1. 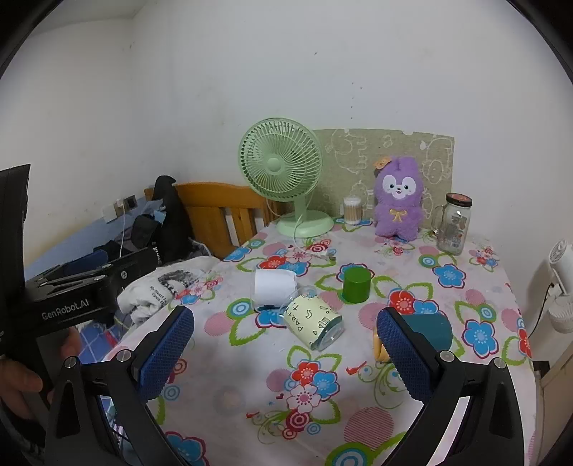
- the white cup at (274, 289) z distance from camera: 352mm.
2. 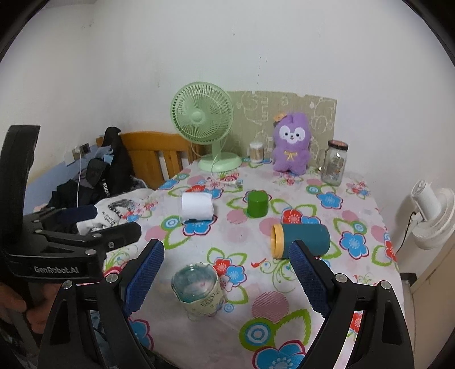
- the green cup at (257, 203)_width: 49mm.
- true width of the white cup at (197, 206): 74mm.
